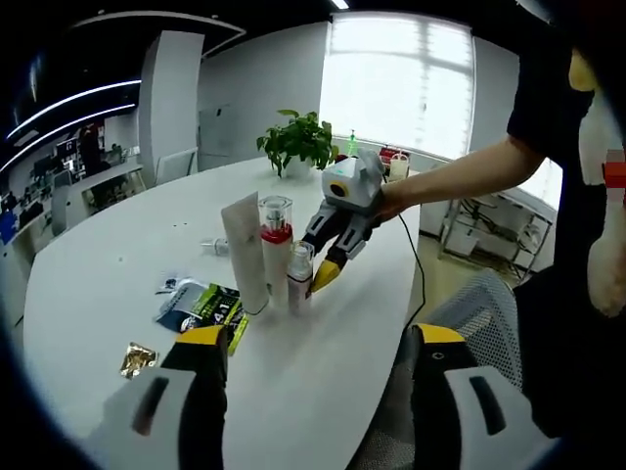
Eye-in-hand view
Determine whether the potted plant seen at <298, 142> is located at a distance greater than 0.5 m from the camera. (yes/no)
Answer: Yes.
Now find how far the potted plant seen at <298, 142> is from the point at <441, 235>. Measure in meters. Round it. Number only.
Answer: 2.07
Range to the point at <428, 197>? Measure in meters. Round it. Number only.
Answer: 0.30
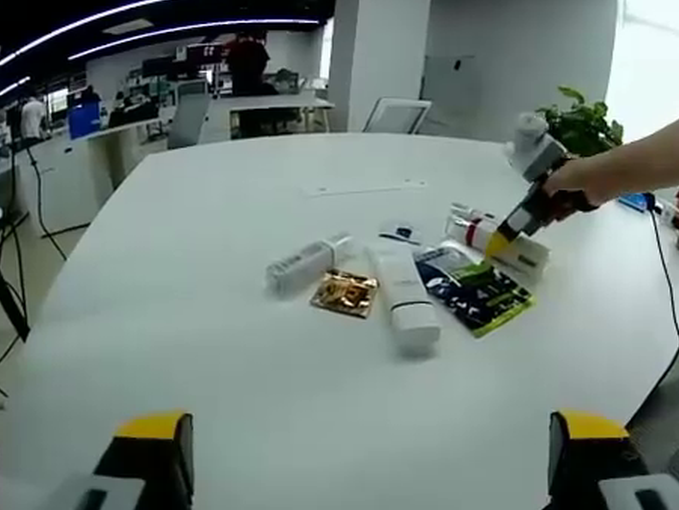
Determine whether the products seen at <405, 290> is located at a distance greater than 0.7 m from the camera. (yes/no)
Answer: No.
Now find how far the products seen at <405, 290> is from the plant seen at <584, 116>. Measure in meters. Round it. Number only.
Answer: 0.91
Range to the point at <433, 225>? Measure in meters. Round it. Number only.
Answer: 0.51
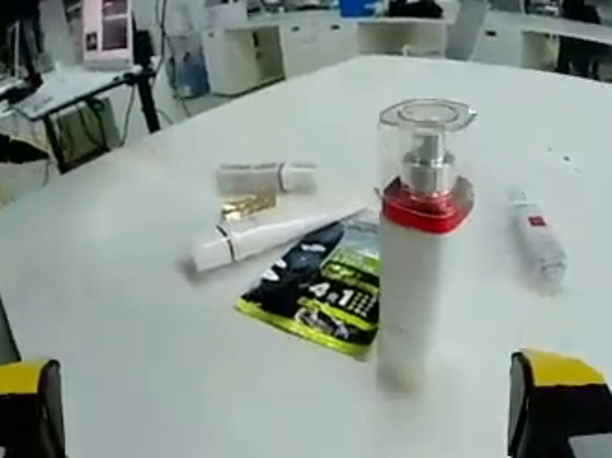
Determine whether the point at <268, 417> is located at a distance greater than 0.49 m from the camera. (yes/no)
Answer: No.
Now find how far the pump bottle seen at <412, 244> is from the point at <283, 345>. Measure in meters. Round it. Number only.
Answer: 0.14
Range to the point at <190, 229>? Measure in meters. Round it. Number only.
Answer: 0.42
